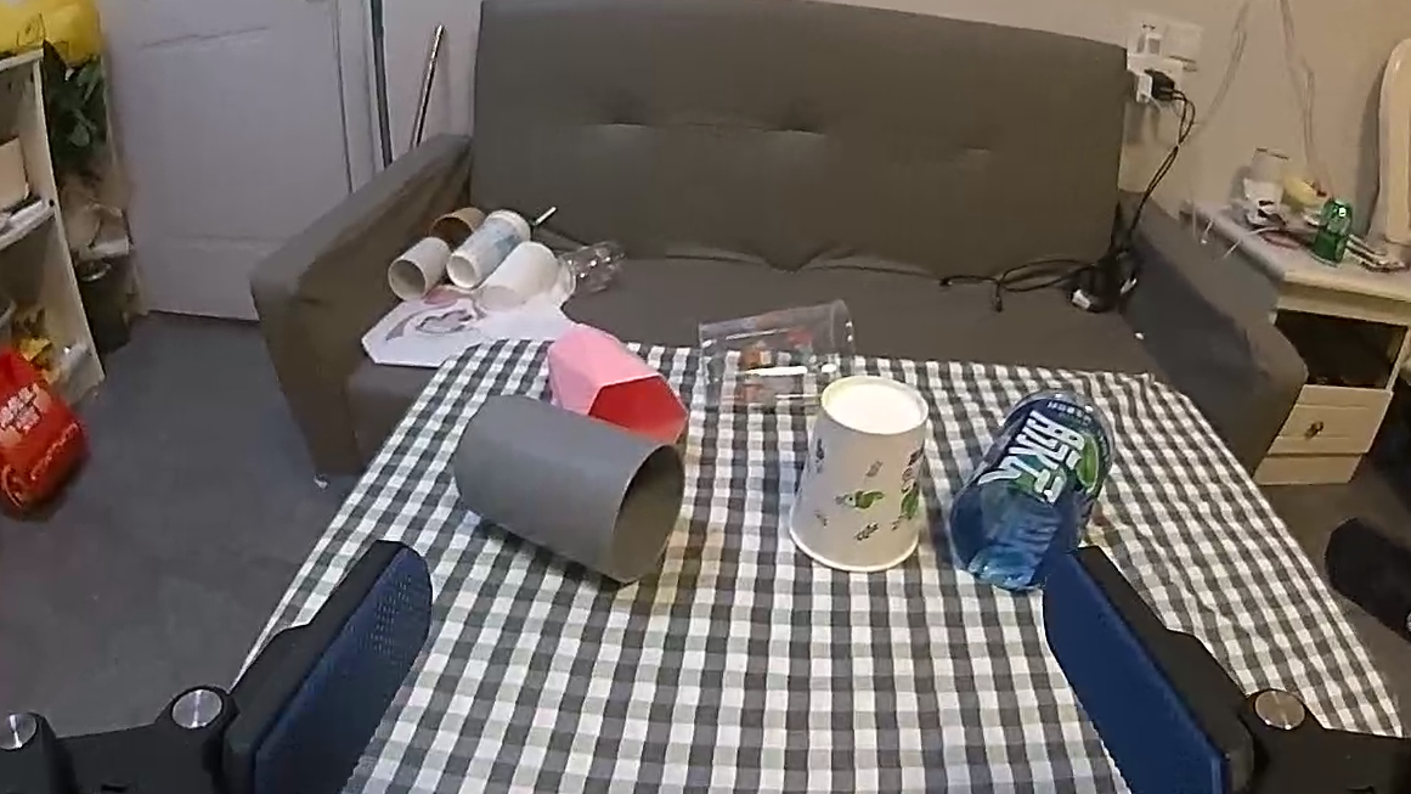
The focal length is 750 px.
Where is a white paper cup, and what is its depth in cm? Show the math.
Pixel: (854, 517)
Edge pixels: (849, 569), (871, 376)
Apparent size = sqrt((871 - 849)^2 + (569 - 376)^2) = 194 px
Actual size: about 9.9 cm
Distance from the camera = focal length * actual size / apparent size = 750 * 9.9 / 194 = 38.3 cm
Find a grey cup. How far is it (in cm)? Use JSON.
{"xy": [591, 490], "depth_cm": 32.6}
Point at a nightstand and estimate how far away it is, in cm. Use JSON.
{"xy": [1320, 440], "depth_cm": 116.1}
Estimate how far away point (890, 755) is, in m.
0.268
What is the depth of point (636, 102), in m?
1.230
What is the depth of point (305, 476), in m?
1.156
